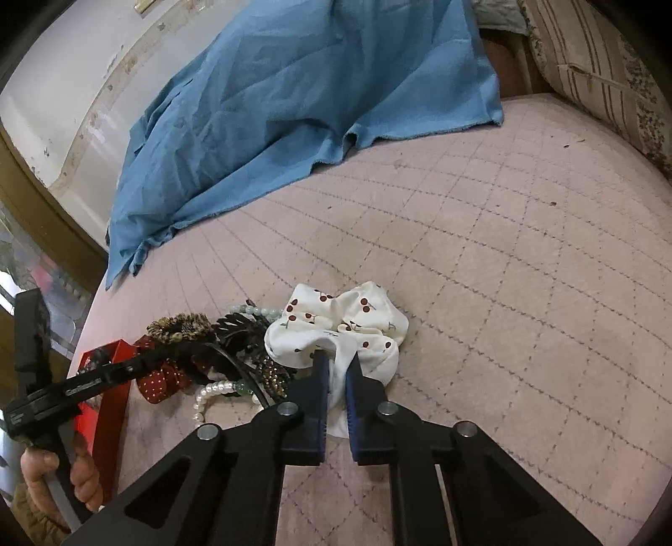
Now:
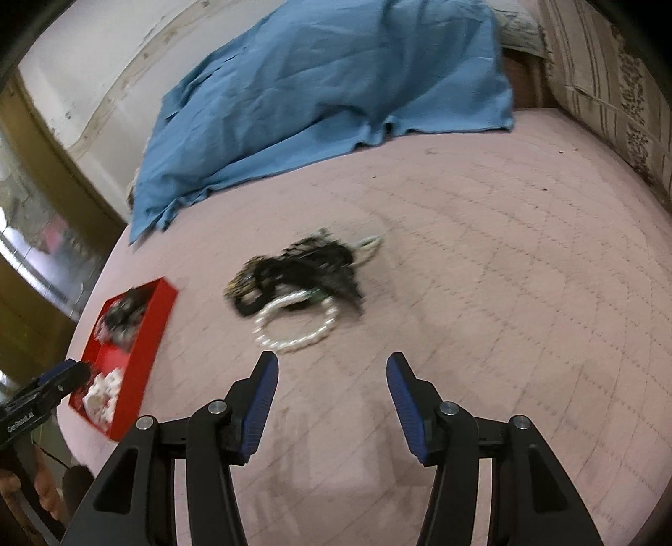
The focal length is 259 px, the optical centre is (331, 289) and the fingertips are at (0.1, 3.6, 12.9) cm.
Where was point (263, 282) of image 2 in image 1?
[193, 363]
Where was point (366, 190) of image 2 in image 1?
[317, 228]
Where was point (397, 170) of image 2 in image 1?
[358, 196]
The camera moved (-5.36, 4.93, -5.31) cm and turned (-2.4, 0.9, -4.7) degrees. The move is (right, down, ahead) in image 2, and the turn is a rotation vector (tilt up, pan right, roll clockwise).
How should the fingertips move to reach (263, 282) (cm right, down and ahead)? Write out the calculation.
Same point in image 1: (193, 363)
Lens distortion: too large to triangulate
Depth ≈ 23.2 cm
Right of the camera ≈ -6.3 cm
Down from the camera ≈ -0.7 cm
Offset = (right, down, depth) − fingertips = (-6.3, -0.7, 23.2) − (0.1, 3.6, 12.9) = (-6.4, -4.3, 10.3) cm
Would closing now pinch that exact spot? no
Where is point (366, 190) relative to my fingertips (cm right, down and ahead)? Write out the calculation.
Same point in image 1: (317, 228)
Lens distortion: small
Without the rotation = (317, 228) rotated by (2.4, -0.9, 4.7) degrees = (318, 215)
Shift in x = 318 − 366 = -48 px
Pixels from centre = 318 − 331 = -13 px
Depth = (focal length × move right − pixels from centre × move ahead) / shift = (259 × (-5.36) − (-13) × (-5.31)) / (-48) = (-1388.24 − 69.03) / (-48) = -1457.27 / (-48) = 30.4 cm
Right of the camera ≈ 4.3 cm
Down from the camera ≈ -12.4 cm
Offset = (right, down, depth) − fingertips = (4.3, -12.4, 30.4) − (0.1, 3.6, 12.9) = (4.2, -16.0, 17.5) cm
Would closing now pinch that exact spot? no
